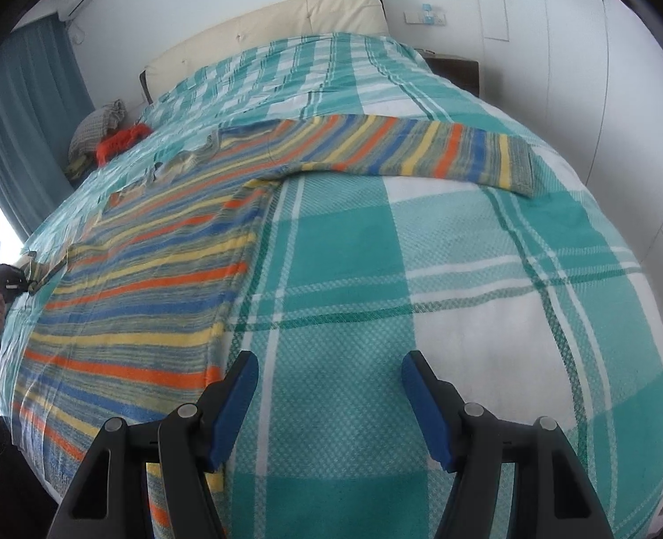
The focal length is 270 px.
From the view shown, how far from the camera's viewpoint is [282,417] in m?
0.114

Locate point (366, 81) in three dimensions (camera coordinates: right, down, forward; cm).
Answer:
(7.8, -42.2, 50.1)

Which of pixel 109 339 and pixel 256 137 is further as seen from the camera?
pixel 256 137

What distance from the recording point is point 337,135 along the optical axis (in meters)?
0.287

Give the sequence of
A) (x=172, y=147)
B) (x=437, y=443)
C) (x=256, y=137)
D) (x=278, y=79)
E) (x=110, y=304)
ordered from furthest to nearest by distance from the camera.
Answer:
(x=278, y=79) → (x=172, y=147) → (x=256, y=137) → (x=110, y=304) → (x=437, y=443)

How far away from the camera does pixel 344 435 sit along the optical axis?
10.4cm

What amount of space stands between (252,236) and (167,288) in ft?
0.266

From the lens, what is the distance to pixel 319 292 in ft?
0.518

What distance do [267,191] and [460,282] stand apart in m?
0.188

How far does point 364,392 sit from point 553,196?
213mm

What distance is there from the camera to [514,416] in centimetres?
8.8

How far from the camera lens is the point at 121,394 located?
0.421 feet

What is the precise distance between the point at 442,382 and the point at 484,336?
0.048m

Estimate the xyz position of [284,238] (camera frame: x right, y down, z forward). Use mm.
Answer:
(-34, -23, 199)

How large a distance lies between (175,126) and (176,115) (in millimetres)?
407

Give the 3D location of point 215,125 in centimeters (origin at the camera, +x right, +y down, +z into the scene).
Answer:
(-23.7, -30.2, 47.1)

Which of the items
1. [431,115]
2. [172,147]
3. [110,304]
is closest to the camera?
[110,304]

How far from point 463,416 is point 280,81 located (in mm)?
1147

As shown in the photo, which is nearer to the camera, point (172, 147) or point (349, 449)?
point (349, 449)

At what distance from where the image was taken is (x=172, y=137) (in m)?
0.684

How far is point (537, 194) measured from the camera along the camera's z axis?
0.557 ft

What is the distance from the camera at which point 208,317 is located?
0.160m
